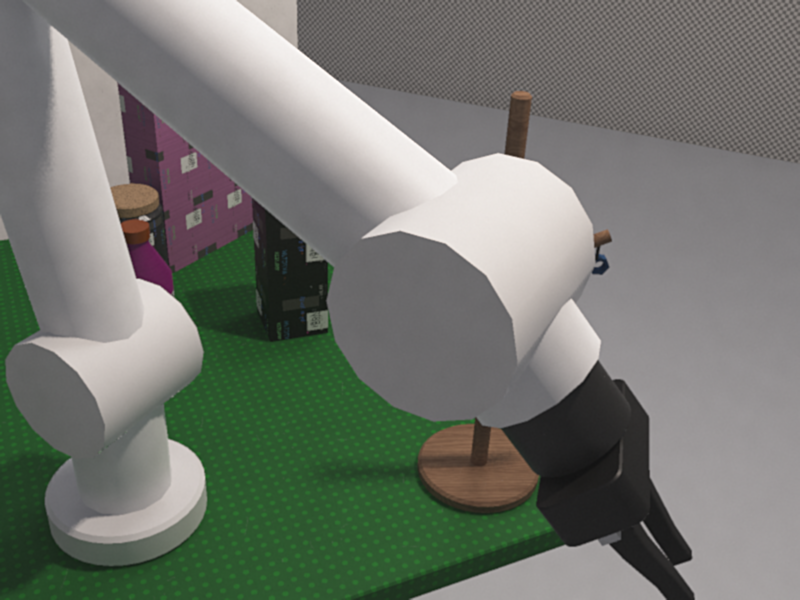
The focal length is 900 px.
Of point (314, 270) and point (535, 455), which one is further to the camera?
point (314, 270)

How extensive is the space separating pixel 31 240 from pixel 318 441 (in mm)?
379

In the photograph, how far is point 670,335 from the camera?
2807 millimetres

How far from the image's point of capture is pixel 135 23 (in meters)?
0.496

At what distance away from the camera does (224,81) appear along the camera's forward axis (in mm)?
483

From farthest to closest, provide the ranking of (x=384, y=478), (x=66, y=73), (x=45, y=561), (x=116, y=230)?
(x=384, y=478) → (x=45, y=561) → (x=116, y=230) → (x=66, y=73)

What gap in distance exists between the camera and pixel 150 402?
0.728m

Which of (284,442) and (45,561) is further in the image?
(284,442)

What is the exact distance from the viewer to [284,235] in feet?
3.309

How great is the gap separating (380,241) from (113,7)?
8.40 inches

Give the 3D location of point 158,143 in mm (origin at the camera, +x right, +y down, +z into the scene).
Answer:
(-298, -193, 1107)

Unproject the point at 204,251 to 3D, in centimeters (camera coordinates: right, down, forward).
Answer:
(-27.1, -6.7, 124.5)

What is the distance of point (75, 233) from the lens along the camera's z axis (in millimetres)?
658

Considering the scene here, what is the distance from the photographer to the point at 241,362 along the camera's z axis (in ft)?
3.408

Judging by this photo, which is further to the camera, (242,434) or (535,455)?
(242,434)

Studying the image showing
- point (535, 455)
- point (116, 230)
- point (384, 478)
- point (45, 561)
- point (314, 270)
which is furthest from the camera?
point (314, 270)

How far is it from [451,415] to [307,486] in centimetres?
44.4

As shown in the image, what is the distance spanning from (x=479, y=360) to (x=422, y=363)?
1.30 inches

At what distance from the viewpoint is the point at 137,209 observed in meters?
1.063

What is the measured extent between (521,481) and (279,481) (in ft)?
0.771

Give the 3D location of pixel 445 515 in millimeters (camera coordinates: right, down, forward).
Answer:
(43, 203, 844)

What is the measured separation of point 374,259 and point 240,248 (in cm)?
86.5

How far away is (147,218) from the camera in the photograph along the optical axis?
107.5 centimetres
